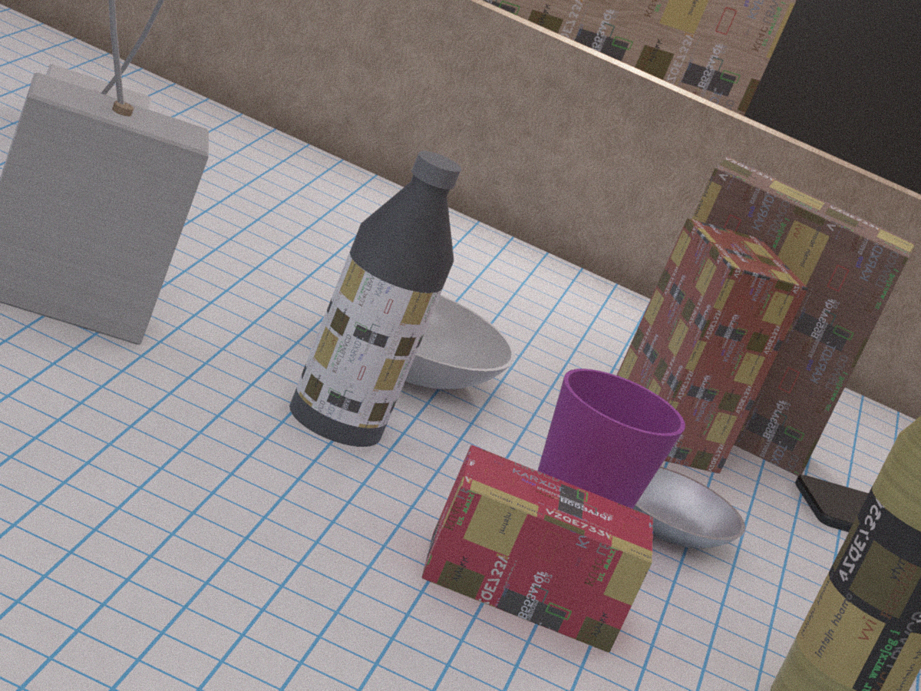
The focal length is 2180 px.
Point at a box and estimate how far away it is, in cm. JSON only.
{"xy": [713, 335], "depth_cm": 161.4}
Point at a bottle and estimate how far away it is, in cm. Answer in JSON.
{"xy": [380, 310], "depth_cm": 142.4}
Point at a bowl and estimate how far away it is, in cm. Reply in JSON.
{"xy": [688, 512], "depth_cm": 156.6}
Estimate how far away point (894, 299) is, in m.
1.987
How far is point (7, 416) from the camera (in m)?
1.312
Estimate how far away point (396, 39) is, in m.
2.026
